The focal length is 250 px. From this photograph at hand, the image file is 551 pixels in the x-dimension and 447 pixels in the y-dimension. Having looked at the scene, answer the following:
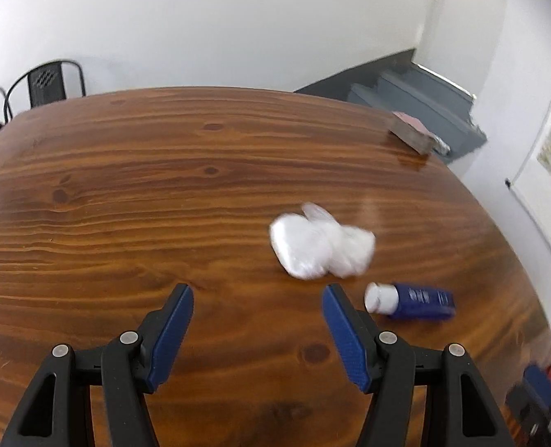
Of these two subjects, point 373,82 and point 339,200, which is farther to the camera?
point 373,82

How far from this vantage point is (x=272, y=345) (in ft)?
0.49

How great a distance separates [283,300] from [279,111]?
352 mm

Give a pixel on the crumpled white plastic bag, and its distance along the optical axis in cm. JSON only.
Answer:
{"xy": [322, 244], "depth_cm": 17.0}

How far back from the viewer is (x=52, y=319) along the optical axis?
0.377 ft

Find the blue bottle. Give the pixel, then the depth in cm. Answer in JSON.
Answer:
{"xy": [412, 302], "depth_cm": 16.9}

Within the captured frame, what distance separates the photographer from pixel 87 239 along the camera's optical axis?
0.549 ft

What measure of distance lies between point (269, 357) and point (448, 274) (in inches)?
8.33

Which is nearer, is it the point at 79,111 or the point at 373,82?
the point at 79,111

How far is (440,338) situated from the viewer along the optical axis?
169 mm

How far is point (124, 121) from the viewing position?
12.32 inches

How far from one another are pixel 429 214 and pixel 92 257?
379mm

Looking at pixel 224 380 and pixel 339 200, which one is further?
pixel 339 200

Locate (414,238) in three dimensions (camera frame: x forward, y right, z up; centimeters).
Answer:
(25.2, 15.6, -1.7)

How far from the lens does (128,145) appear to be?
268 millimetres

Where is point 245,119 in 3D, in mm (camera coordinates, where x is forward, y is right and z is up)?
(368, -45, 163)

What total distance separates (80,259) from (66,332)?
63 millimetres

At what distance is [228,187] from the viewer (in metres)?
0.25

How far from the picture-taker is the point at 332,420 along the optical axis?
0.12 metres
